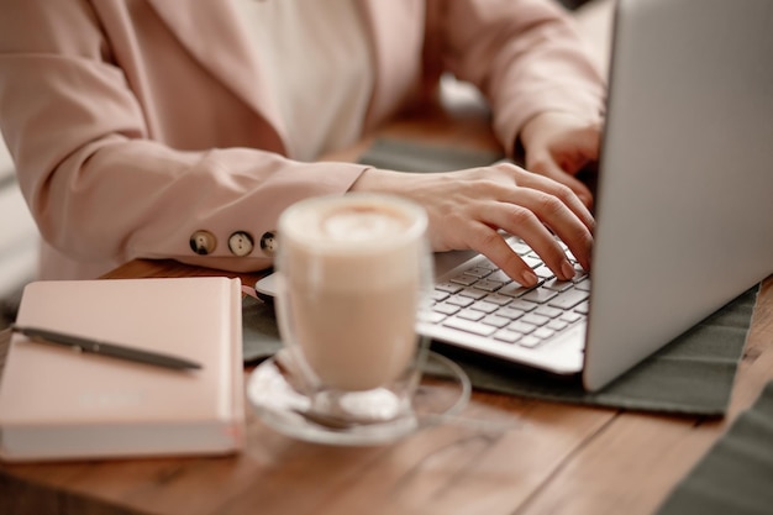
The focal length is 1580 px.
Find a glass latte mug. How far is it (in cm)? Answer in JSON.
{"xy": [355, 304], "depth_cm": 94.6}
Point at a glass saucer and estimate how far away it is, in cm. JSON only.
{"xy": [336, 431], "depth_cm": 96.9}
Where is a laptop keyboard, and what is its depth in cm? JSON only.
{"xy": [508, 301], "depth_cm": 111.8}
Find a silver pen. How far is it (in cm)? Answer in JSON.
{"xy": [105, 348], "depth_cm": 100.6}
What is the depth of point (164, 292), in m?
1.090
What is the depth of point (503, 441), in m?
0.983
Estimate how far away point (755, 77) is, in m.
1.082
